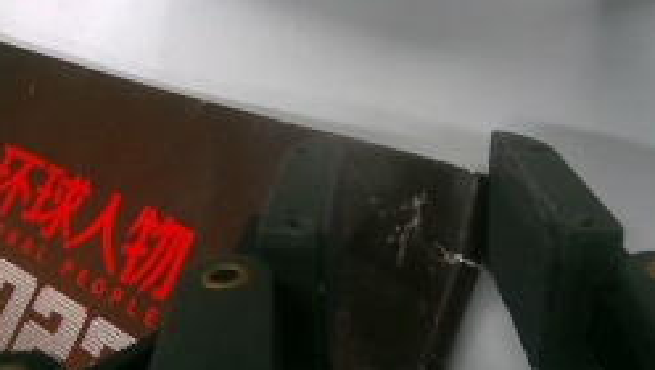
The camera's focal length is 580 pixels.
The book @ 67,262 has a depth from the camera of 144 mm.
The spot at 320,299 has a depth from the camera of 74 mm.
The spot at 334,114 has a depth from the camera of 131 mm.
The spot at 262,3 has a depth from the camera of 152 mm.
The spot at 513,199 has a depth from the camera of 79 mm.
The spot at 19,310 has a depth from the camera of 146 mm.
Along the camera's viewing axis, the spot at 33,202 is 156 mm out.
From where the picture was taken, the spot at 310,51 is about 140 mm away.
